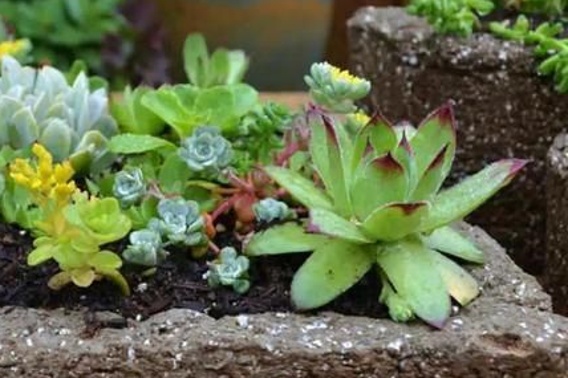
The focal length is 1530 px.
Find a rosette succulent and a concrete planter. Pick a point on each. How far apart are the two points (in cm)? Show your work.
Rosette succulent: at (382, 216), depth ≈ 53.3 cm
Concrete planter: at (481, 109), depth ≈ 72.8 cm
Gap across the image ≈ 9.2 cm
Depth gap = 72.8 − 53.3 = 19.5 cm
Straight-line distance = √(gap across the image² + depth gap²) = √(9.2² + 19.5²) = 21.6 cm
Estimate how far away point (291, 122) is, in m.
0.628
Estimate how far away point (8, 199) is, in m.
0.605
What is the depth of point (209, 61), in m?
0.683
